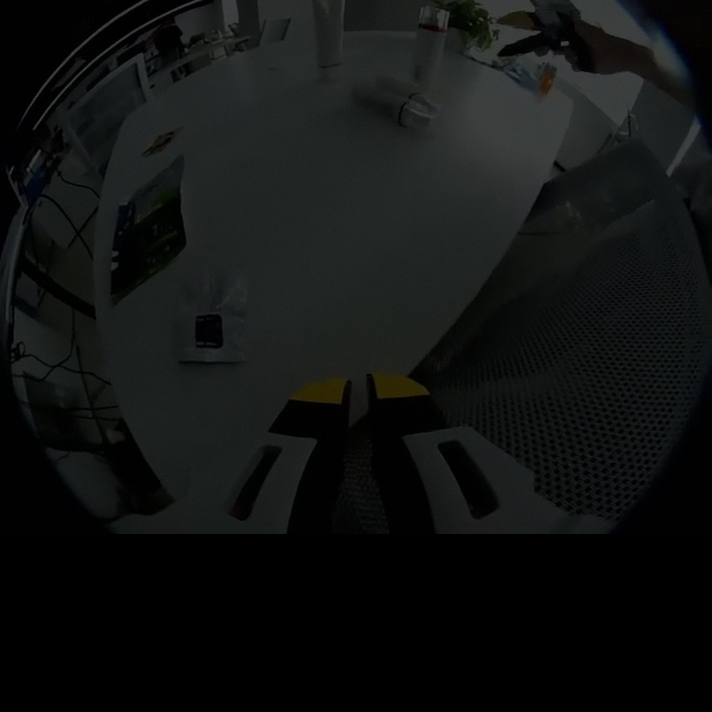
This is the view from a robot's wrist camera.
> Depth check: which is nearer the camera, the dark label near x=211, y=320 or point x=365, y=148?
Looks like the dark label near x=211, y=320.
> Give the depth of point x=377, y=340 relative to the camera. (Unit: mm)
Looks like 137 mm.
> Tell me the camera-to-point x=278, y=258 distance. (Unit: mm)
Maybe 158 mm.
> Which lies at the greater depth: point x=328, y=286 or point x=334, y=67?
Point x=334, y=67, it's more distant.
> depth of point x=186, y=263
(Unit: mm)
It's about 152 mm away.
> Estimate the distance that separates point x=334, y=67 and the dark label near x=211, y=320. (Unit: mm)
They're about 401 mm apart.
